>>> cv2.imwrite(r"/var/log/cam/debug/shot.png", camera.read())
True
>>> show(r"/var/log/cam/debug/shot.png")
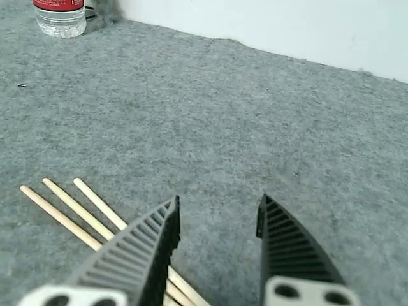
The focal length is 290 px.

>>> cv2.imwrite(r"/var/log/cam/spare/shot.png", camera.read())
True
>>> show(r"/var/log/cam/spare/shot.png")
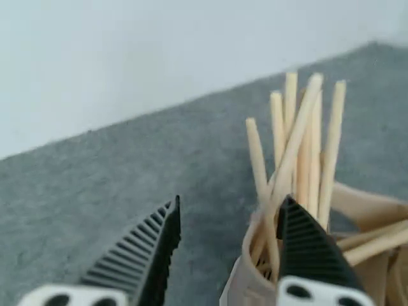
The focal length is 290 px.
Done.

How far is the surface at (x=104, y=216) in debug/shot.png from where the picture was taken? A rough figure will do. ~0.22 metres
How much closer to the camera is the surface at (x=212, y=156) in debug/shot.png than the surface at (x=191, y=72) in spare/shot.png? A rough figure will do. 0.14 metres
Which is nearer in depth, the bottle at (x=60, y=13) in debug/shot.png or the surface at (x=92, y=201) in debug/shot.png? the surface at (x=92, y=201) in debug/shot.png
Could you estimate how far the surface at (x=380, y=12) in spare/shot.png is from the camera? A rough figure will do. ~0.52 metres
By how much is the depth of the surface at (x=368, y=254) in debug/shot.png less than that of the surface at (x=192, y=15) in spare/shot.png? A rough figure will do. 0.13 metres
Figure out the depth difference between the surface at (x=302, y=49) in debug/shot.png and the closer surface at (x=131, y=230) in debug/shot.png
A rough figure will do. ~0.31 metres
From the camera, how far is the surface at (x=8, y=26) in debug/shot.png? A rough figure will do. ~0.40 metres
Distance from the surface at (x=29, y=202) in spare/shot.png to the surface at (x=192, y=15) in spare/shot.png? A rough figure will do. ~0.29 metres
